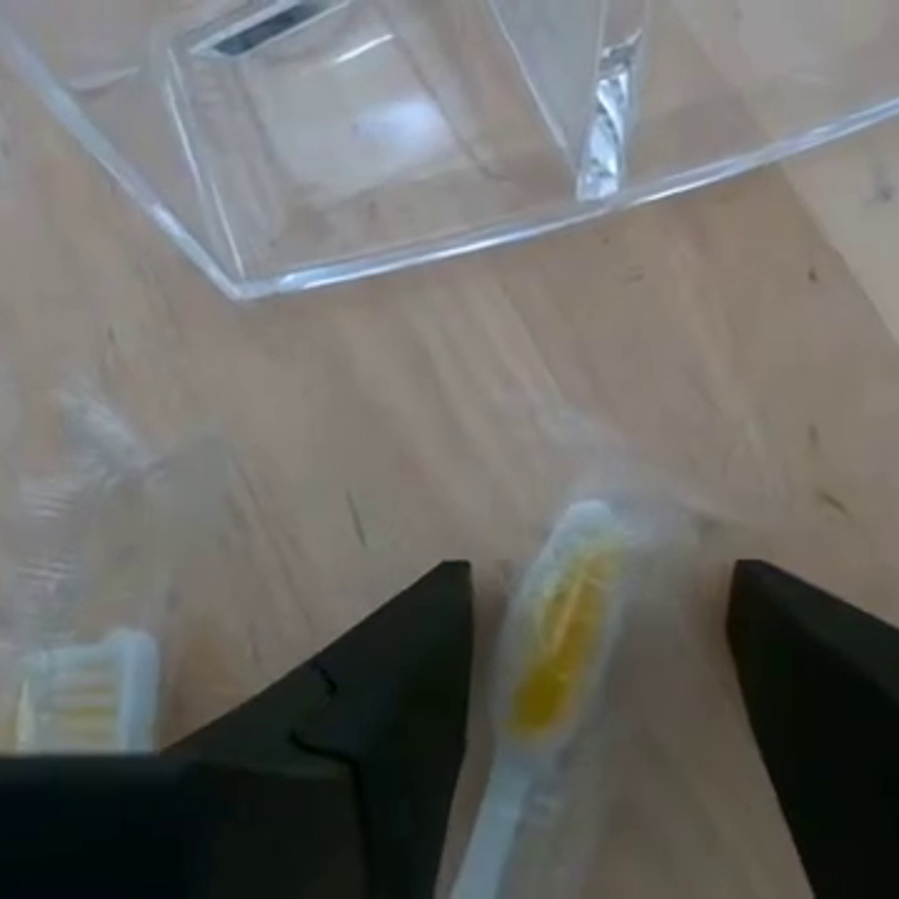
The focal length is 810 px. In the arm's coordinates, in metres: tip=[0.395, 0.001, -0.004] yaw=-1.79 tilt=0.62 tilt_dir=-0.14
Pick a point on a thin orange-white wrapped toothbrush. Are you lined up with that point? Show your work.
Thin orange-white wrapped toothbrush: pixel (560, 655)
Going straight down, the gripper lands at: (602, 588)
Gap right in the image ~ -0.005 m
Gap up in the image ~ -0.008 m
Image right, in the arm's axes = (cos(yaw), sin(yaw)) = (cos(-1.79), sin(-1.79)) = (-0.217, -0.976)
Image up, in the arm's axes = (-sin(yaw), cos(yaw)) = (0.976, -0.217)
Move = gap right * image right + gap up * image up = -0.005 * (-0.217, -0.976) + (-0.008) * (0.976, -0.217) = (-0.007, 0.007) m
Target = tip + move = (0.395, 0.001) + (-0.007, 0.007) = (0.388, 0.008) m
Length of the move = sqrt((-0.007)**2 + 0.007**2) = 0.010 m
Lined up (within 0.02 m)? 0.010 < 0.02, so yes
